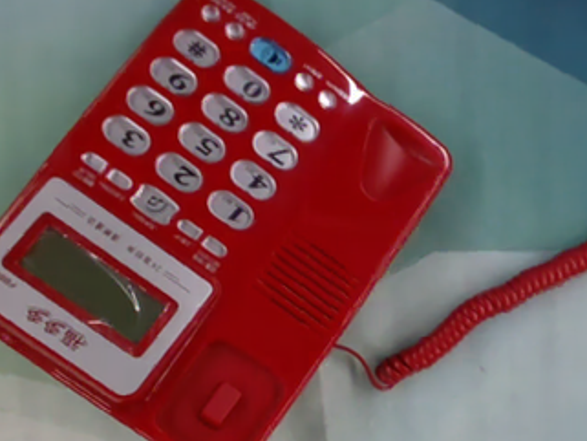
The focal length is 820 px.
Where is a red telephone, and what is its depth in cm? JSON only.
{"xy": [174, 269], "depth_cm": 38.1}
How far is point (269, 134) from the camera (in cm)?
38.9
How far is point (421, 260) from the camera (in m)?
0.436
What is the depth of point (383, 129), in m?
0.399
